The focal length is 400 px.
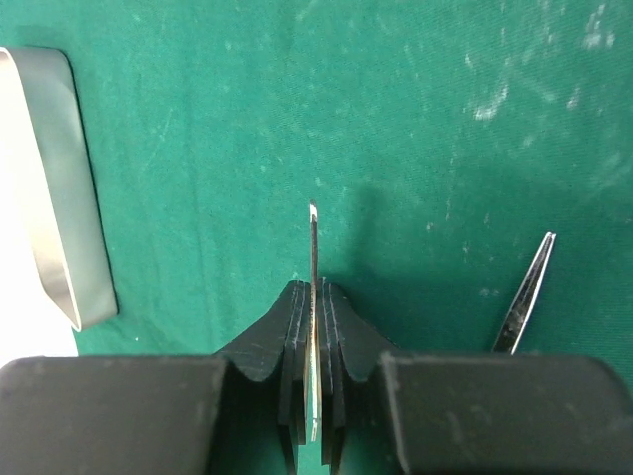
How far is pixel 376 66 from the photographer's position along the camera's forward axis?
0.111 m

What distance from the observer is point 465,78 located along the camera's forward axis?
97 millimetres

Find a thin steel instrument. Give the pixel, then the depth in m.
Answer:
[313, 247], 0.143 m

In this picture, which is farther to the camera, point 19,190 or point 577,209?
point 19,190

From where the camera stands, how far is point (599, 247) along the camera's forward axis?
0.090 m

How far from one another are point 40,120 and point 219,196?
0.141 metres

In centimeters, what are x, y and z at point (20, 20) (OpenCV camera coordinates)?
(-19.8, -14.5, 26.0)

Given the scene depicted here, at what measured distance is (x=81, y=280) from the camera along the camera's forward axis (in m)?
0.284

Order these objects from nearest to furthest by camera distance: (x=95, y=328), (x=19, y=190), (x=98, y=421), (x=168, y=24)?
(x=98, y=421)
(x=168, y=24)
(x=19, y=190)
(x=95, y=328)

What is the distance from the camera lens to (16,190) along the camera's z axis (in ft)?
1.026

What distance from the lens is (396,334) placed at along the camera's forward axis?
0.138 meters

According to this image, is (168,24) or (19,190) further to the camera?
(19,190)

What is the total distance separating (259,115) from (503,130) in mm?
86

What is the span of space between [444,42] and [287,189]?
7.4 centimetres

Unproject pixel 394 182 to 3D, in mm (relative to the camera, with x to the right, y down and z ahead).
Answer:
(24, -17, 119)

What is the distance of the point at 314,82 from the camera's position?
12.6cm

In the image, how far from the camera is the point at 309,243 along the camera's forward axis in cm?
15.0

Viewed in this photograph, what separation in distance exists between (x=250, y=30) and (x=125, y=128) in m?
0.114
